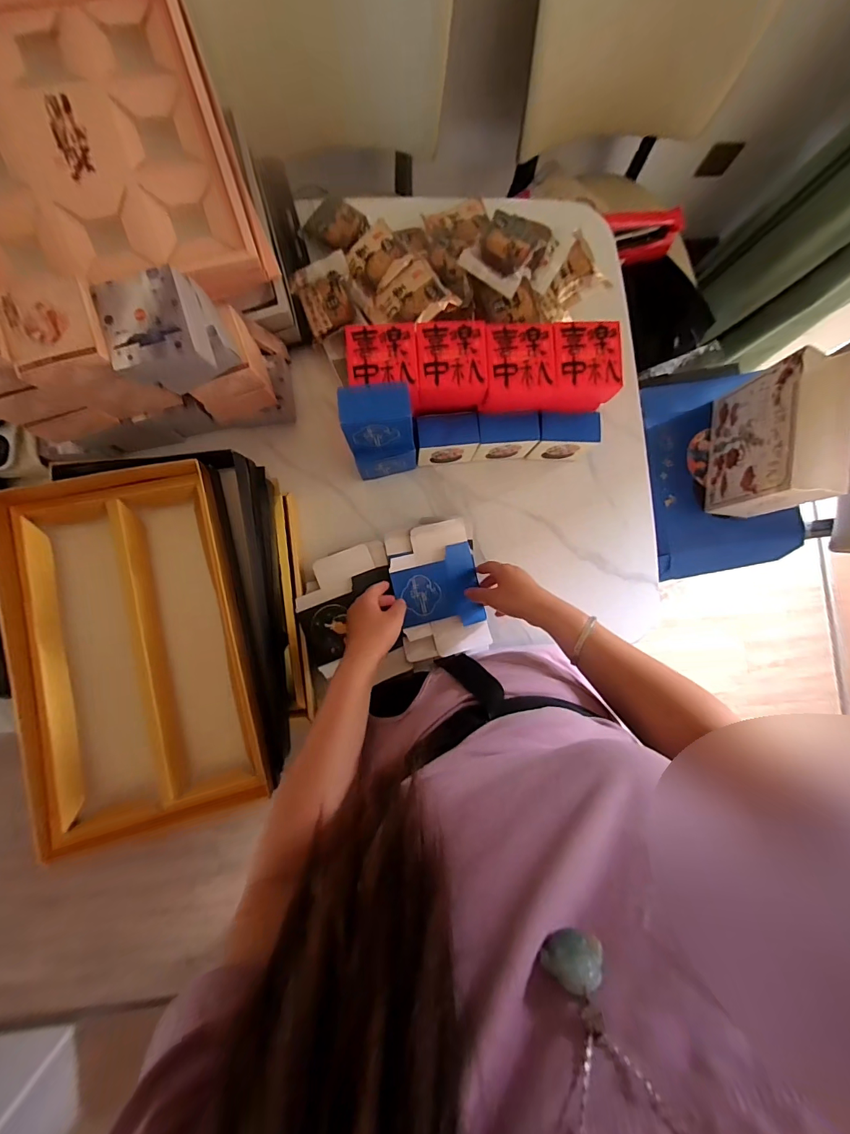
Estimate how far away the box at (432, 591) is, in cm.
63.9
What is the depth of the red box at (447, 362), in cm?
56.2
